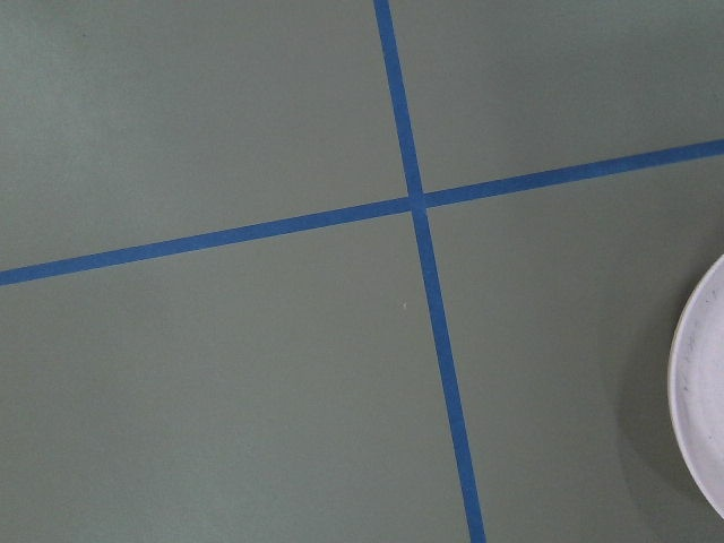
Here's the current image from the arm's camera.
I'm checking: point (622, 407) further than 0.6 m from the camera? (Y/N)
N

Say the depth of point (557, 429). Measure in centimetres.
34.5 cm

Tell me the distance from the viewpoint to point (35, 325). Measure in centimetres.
36.2 cm

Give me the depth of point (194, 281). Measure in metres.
0.357 m

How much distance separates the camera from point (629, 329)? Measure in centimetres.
34.3 cm

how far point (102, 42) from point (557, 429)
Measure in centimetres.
40.3 cm

